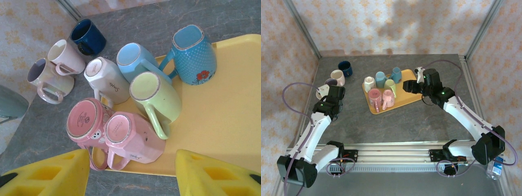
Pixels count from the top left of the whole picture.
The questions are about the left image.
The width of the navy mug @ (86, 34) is 4.7 in.
